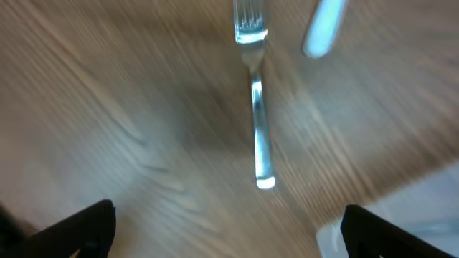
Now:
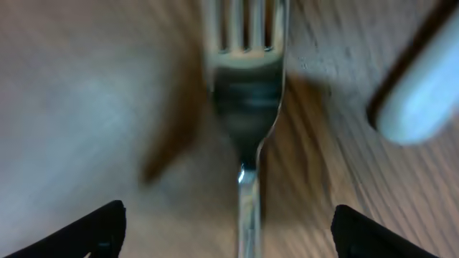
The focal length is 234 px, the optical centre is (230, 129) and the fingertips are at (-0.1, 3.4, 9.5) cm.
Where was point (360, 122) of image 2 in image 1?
[298, 53]
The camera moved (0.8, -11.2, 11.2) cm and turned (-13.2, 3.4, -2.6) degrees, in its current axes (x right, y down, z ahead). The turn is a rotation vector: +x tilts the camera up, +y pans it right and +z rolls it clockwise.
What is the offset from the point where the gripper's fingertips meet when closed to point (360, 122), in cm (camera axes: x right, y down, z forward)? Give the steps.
Match in image 1: (298, 53)
Lens distortion: small
With the camera's turn undone = (298, 53) rotated by (13.2, -3.4, 2.6) degrees = (295, -7)
Shift in y = -7 − 122 = -129 px
Pixels from centre = -7 − 129 = -136 px
Depth = (focal length × move down − pixels from centre × move ahead) / shift = (234 × (-11.2) − (-136) × 11.2) / (-129) = (-2620.8 − (-1523.2)) / (-129) = -1097.6 / (-129) = 8.5 cm
Right of the camera = (x − centre x) × depth / focal length = (360 − 230) × 8.5 / 234 = 4.7 cm
Down from the camera = (y − centre y) × depth / focal length = (122 − 129) × 8.5 / 234 = -0.3 cm
Offset = (right, down, depth) − fingertips = (4.7, -0.3, 8.5) − (-0.1, 3.4, 9.5) = (4.8, -3.7, -1.0) cm
Between the fingers? no
